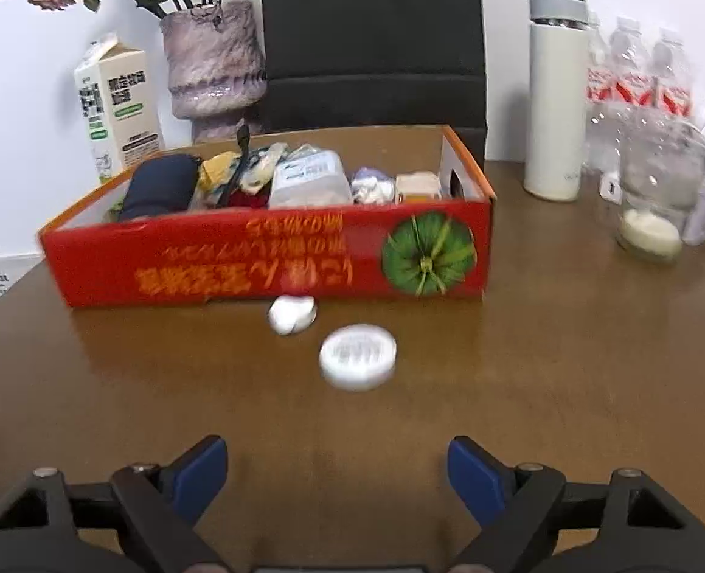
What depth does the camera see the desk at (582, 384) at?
Maybe 0.213 metres.
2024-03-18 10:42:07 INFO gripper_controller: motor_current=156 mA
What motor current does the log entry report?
The log entry reports a motor current of 156 mA.
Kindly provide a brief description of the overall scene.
An open cardboard box filled with assorted items rests on a brown table, with two small white objects in front of it. Behind and beside it are a carton, a vase, a dark chair back, and several bottles. Two gripper fingers with blue pads are visible at the bottom of the view.
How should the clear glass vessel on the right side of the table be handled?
Gently, keeping it upright.
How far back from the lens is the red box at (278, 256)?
0.273 metres, roughly.
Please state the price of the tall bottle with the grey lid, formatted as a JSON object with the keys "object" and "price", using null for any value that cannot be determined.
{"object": "tall bottle with grey lid", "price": null}
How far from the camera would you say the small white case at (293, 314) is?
About 0.270 metres.
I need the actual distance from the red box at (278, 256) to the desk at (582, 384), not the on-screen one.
That's roughly 0.190 metres.
